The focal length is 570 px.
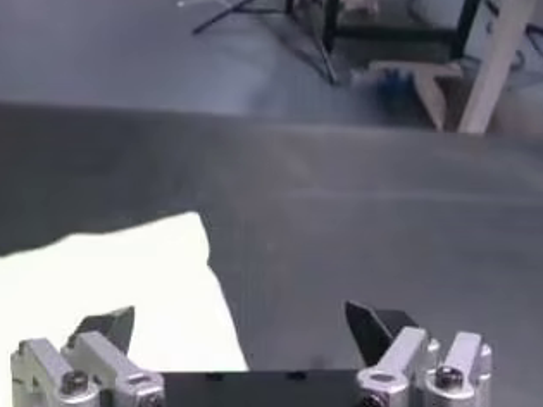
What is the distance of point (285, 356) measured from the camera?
0.244 metres

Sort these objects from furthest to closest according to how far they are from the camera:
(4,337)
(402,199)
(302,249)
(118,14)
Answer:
(118,14) → (402,199) → (302,249) → (4,337)

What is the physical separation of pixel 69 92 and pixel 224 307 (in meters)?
1.781

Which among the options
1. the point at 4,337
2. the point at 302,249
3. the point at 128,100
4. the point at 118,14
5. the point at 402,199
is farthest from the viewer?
the point at 118,14

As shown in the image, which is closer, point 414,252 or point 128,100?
point 414,252

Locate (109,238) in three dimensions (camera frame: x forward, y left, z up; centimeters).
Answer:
(27.7, 8.1, -1.8)

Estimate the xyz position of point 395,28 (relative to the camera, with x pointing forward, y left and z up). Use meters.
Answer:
(2.263, -0.482, 0.689)

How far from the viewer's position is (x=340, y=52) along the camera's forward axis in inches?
84.77

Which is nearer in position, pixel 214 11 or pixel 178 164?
pixel 178 164

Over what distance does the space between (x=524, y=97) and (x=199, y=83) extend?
1.113 meters

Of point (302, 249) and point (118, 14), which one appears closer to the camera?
point (302, 249)

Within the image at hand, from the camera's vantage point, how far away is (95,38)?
215.0cm

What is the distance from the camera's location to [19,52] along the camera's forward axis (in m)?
2.037

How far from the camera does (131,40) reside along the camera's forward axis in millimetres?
2151

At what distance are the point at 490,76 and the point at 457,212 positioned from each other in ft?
4.280

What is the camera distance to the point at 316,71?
6.711ft

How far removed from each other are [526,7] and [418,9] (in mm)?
1234

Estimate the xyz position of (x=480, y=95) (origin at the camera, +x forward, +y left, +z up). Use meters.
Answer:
(1.541, -0.544, 0.285)

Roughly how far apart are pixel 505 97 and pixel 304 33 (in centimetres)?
78.6

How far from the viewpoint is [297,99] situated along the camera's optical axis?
1898 millimetres

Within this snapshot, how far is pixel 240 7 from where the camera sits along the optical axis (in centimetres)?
217.6

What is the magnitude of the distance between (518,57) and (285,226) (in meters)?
2.217

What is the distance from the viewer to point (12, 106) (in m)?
0.347
